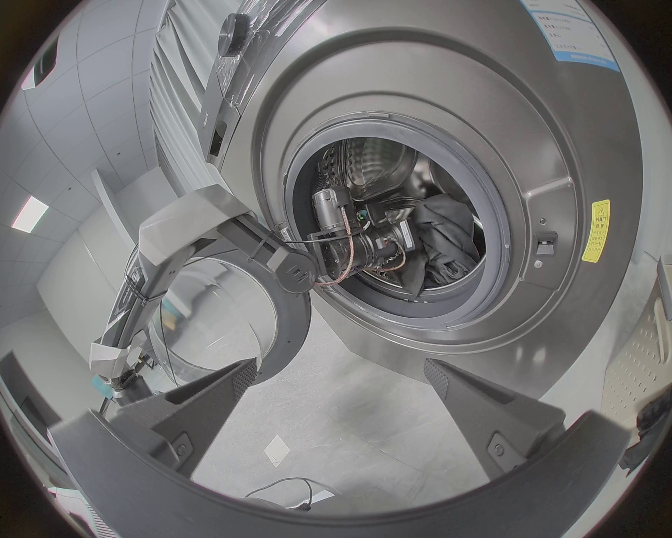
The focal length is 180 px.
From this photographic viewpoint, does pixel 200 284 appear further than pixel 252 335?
No

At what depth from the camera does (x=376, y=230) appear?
257 mm

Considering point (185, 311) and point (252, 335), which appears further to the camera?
point (252, 335)

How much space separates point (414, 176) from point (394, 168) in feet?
0.180

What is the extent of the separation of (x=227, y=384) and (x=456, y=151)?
0.201m

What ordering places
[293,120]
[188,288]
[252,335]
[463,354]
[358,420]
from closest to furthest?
[293,120] → [463,354] → [188,288] → [252,335] → [358,420]

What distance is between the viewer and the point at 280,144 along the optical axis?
0.681ft

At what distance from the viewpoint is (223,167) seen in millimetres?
310

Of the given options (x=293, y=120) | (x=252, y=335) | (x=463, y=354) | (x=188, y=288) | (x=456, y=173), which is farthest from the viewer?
(x=252, y=335)

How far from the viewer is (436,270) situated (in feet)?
0.989

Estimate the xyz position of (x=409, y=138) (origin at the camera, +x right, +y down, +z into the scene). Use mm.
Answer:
(58, -104, 120)

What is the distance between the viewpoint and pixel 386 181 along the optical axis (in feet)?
1.470

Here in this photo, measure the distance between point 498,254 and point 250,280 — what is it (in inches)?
15.16

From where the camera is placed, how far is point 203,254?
0.970ft

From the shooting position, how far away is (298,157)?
0.199 meters

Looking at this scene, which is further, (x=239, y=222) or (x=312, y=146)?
(x=239, y=222)

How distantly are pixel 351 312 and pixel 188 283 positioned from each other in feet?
1.179

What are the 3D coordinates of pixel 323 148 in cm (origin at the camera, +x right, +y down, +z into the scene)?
(-1.5, -13.1, 17.6)

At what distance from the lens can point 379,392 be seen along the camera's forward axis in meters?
0.486

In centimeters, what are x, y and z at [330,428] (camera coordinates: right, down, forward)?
(-1.9, 49.4, 45.0)

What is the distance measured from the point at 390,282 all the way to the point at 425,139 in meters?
0.300

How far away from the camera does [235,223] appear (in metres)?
0.198

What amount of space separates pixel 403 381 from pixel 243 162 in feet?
2.205
